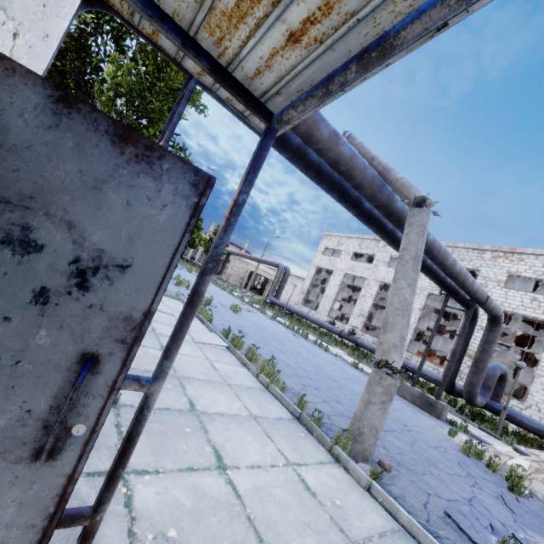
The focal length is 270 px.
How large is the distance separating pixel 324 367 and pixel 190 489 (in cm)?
882

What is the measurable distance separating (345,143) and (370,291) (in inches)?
902

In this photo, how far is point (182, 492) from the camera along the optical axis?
2.37 m

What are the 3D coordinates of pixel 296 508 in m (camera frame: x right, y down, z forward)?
(0.24, 2.39, 2.75)

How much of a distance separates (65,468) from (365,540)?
3081 millimetres

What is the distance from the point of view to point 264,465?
321 cm

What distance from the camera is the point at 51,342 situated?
1028mm

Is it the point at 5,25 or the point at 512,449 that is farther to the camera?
the point at 512,449

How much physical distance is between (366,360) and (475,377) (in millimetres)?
6079

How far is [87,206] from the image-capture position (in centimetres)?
103

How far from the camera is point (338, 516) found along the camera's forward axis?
2902 mm

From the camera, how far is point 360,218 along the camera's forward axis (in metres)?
7.74

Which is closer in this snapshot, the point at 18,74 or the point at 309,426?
the point at 18,74

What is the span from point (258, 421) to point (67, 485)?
3.46 m

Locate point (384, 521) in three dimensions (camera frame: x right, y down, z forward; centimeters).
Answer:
(130, 288, 314)

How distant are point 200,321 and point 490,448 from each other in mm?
9321

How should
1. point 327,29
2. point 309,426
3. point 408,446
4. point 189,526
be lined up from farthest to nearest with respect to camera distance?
point 408,446, point 309,426, point 189,526, point 327,29

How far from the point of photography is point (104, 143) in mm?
1025

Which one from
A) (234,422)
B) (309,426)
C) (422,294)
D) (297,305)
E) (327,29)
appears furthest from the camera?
(297,305)

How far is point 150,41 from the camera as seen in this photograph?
14.4 ft

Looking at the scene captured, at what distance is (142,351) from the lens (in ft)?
16.0

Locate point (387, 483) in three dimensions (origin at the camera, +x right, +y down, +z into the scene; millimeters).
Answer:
(1700, 3118, 4016)

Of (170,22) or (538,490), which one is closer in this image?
(170,22)
